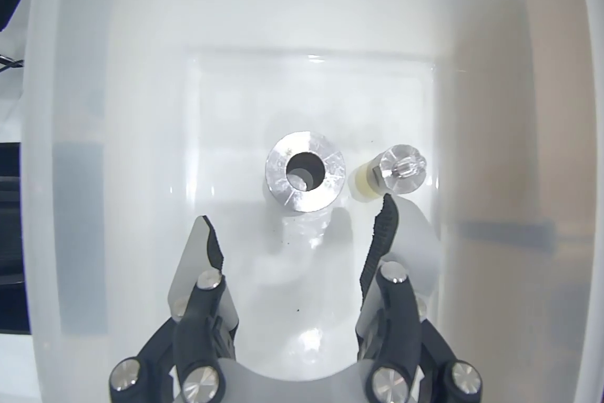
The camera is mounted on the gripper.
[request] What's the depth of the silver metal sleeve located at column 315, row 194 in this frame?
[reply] The camera is 11.8 centimetres from the silver metal sleeve located at column 315, row 194.
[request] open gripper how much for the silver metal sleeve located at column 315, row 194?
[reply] That'd be about 3.8 centimetres.
